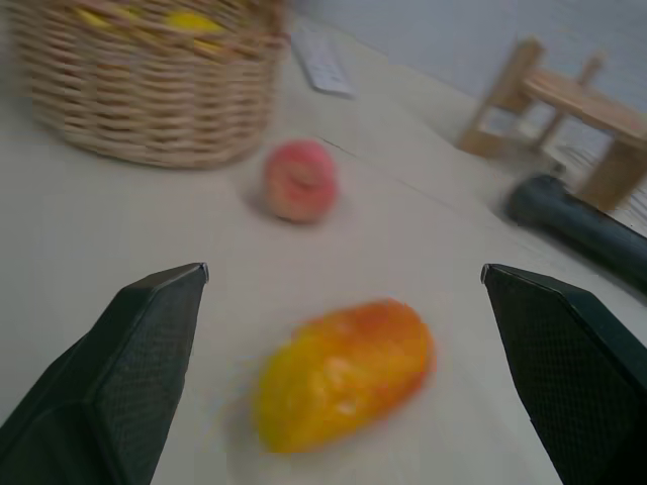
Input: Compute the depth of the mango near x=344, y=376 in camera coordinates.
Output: About 18 centimetres from the camera.
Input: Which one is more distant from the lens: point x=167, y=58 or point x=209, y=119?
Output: My answer is point x=209, y=119.
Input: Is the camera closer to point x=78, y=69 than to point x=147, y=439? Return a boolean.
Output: false
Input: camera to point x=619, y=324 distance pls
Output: About 7 centimetres from the camera.
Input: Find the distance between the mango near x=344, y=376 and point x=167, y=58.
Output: Roughly 22 centimetres in a straight line.
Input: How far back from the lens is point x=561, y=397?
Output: The depth is 7 centimetres.
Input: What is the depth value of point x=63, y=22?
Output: Somewhere near 24 centimetres.
